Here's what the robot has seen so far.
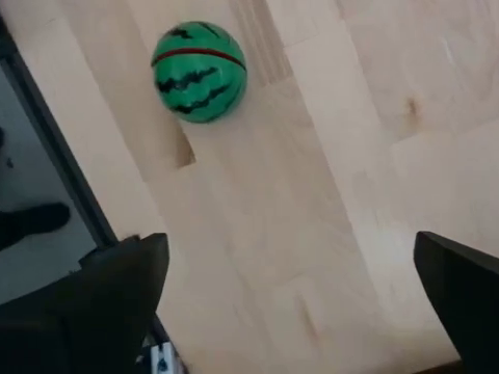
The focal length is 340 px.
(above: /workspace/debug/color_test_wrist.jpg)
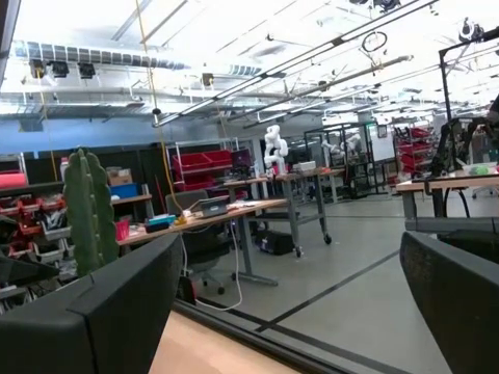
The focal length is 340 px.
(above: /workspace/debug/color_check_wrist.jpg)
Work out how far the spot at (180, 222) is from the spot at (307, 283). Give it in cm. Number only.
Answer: 130.9
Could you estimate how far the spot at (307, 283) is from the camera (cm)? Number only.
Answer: 311.0
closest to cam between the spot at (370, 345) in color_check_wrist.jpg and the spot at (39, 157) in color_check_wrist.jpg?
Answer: spot at (370, 345) in color_check_wrist.jpg
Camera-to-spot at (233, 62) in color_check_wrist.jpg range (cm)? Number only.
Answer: 513.5
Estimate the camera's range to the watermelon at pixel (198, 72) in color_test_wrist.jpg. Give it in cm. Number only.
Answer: 19.5
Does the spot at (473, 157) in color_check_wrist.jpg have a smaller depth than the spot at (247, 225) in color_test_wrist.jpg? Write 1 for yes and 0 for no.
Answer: 0
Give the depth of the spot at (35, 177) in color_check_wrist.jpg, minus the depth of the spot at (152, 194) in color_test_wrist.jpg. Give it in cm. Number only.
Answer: 413.2
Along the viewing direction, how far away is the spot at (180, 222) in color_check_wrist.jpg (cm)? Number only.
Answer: 272.7
